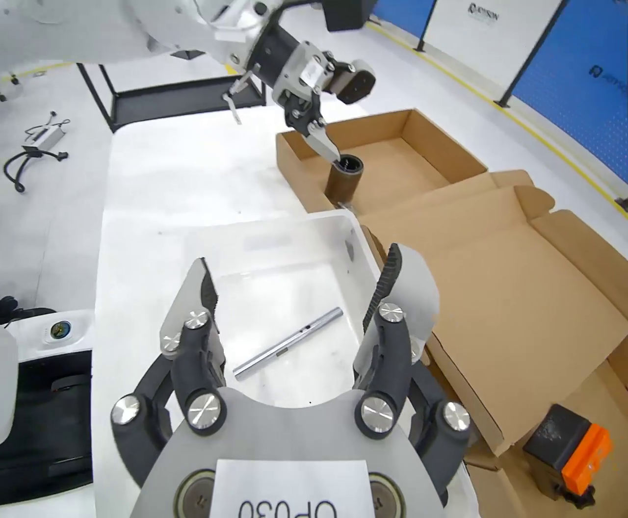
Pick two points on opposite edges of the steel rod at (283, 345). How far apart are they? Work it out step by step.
Real size ≈ 14.8 cm
Opposite edges: (235, 375), (342, 310)
Apparent size = √((342 - 235)² + (375 - 310)²) = 125 px
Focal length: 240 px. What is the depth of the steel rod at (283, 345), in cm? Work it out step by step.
Depth = focal length · real size / apparent size = 240 · 14.8 / 125 = 28.4 cm
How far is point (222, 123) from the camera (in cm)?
54.3
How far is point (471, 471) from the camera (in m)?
0.20
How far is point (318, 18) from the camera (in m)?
3.22
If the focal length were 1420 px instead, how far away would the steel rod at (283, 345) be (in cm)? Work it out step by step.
Depth = focal length · real size / apparent size = 1420 · 14.8 / 125 = 168.1 cm
